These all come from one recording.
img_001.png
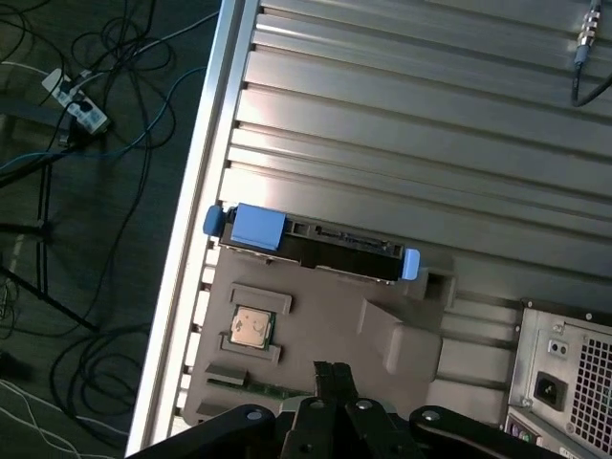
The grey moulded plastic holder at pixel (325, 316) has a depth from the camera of 0.352 metres.
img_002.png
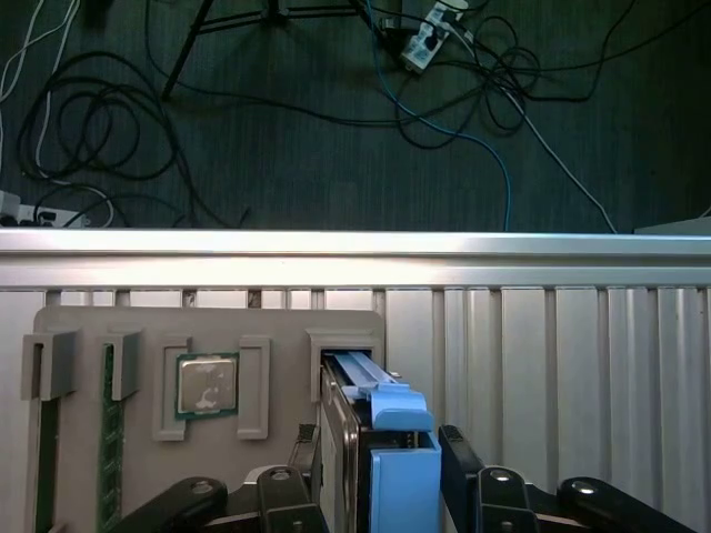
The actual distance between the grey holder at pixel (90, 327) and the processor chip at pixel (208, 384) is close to 0.078 metres.
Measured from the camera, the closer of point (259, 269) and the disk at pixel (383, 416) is the disk at pixel (383, 416).
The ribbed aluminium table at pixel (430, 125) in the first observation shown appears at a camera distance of 0.371 metres.
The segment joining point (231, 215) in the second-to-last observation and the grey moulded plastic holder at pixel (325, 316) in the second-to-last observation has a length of 0.170 metres.
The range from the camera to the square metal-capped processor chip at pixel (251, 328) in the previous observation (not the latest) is 0.342 metres.
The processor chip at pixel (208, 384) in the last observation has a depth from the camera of 0.256 metres.
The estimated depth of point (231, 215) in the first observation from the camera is 0.221 metres.
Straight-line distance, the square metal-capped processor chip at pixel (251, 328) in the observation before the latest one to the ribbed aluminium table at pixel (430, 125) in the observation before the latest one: 0.260 metres.
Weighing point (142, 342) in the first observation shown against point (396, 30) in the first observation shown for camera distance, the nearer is point (396, 30) in the first observation shown.
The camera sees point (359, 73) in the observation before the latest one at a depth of 0.372 metres.
